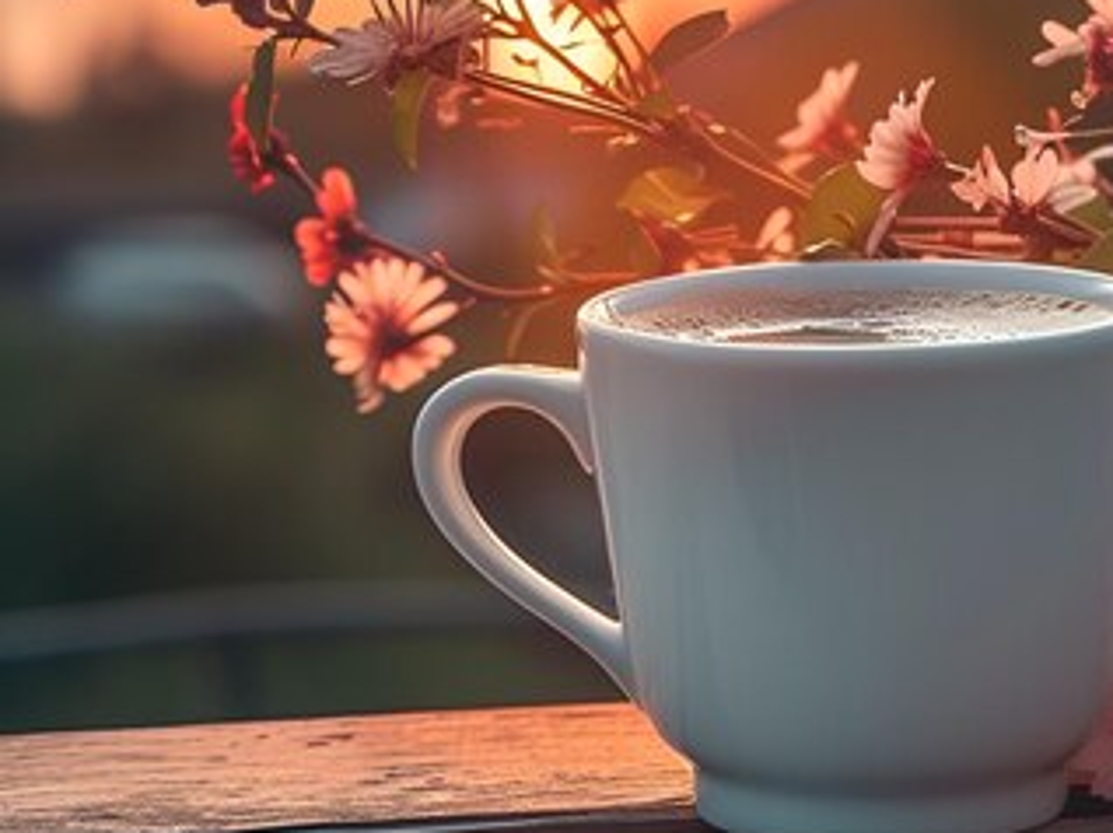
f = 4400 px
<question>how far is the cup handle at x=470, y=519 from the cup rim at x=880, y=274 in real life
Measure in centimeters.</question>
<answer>7.2</answer>
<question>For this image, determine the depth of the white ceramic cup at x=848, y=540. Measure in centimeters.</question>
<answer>60.0</answer>
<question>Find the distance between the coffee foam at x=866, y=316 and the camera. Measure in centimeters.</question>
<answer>65.4</answer>
